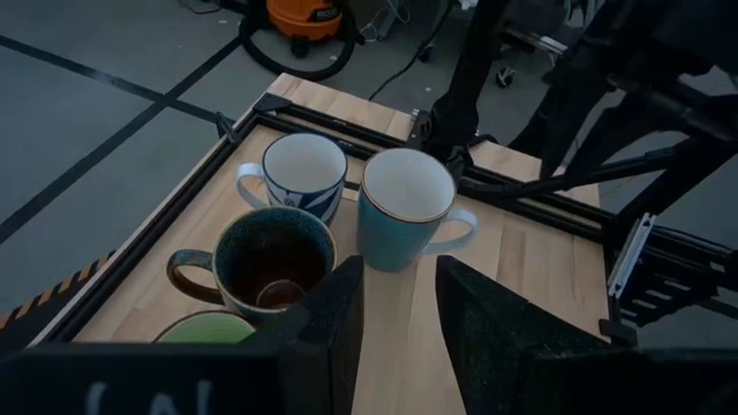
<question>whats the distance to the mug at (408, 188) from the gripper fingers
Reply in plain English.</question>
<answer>Close to 10.3 inches.</answer>
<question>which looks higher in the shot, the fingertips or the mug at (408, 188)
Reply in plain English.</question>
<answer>The mug at (408, 188) is higher in the shot.</answer>
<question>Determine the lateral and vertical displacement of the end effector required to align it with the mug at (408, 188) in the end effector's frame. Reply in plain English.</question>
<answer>Aligning the claw with the mug at (408, 188) in gripper coordinates takes 1.0 inches right and 1.9 inches down.</answer>
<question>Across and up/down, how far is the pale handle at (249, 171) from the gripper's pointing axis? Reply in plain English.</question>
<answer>The gripper should go 5.2 inches left and 1.3 inches down.</answer>
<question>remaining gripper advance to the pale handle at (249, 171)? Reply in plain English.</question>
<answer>It's 10.5 inches.</answer>
